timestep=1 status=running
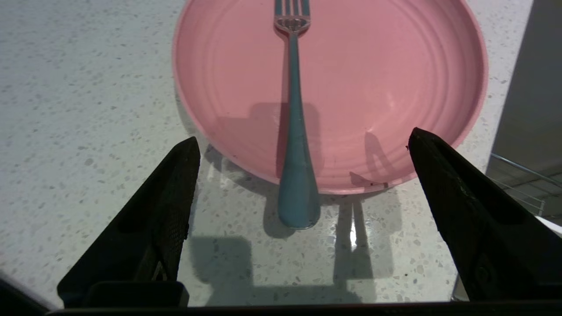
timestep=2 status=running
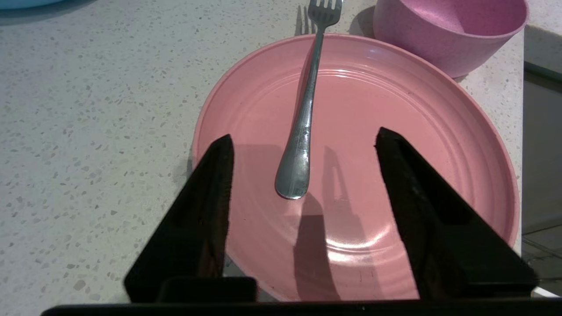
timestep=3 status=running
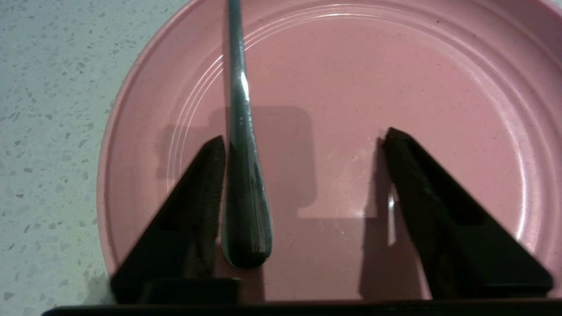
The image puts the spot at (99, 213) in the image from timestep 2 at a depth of 16.7 centimetres.
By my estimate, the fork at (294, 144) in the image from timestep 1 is 15.9 centimetres from the camera.
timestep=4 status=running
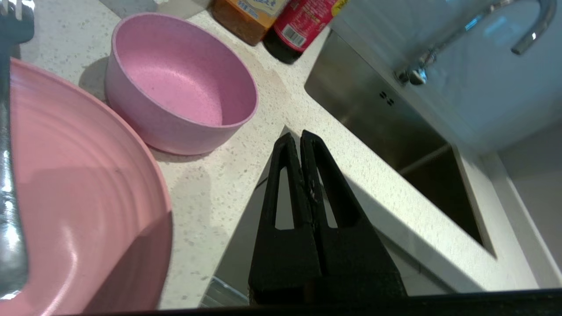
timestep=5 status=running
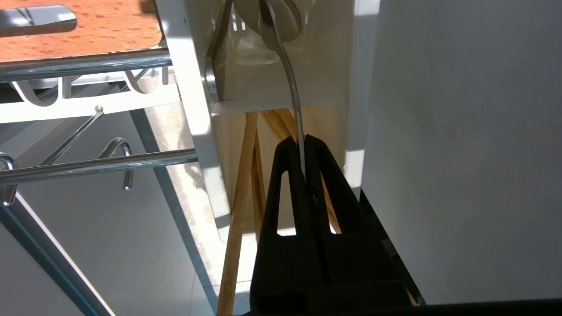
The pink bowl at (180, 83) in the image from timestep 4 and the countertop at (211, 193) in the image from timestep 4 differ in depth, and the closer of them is the countertop.
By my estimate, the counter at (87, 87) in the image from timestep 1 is 20.1 centimetres from the camera.
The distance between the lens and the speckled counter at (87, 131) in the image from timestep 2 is 19.1 centimetres.
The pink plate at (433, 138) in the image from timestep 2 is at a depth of 20.8 centimetres.
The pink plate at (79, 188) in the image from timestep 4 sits 17.7 centimetres from the camera.
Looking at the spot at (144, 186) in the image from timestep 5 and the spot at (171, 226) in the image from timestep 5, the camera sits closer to the spot at (144, 186) in the image from timestep 5.
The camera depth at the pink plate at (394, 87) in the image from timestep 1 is 19.6 centimetres.
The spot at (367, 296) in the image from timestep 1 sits 15.7 centimetres from the camera.
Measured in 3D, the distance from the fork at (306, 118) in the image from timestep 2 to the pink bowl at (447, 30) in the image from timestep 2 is 11.6 centimetres.
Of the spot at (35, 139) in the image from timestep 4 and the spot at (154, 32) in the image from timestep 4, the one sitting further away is the spot at (154, 32) in the image from timestep 4.
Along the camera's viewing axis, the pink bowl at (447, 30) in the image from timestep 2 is 19.5 centimetres out.
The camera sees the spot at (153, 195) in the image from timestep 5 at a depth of 69.7 centimetres.
